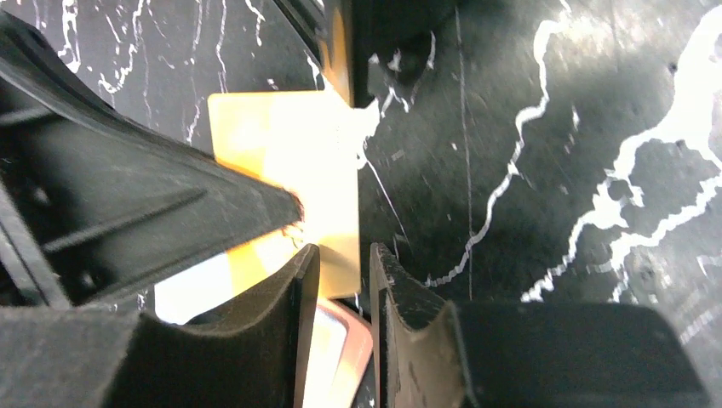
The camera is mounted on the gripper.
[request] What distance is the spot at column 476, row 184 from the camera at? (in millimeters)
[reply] Estimated at 127 mm.
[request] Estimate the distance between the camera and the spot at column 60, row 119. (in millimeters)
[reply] That's 113 mm.
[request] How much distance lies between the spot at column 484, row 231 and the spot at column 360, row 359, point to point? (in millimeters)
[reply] Estimated: 83 mm.
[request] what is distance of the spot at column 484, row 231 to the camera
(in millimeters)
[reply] The camera is 129 mm from the spot at column 484, row 231.
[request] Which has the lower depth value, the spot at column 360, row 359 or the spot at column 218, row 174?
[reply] That would be the spot at column 218, row 174.
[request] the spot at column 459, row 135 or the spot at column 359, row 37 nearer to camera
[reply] The closer one is the spot at column 359, row 37.
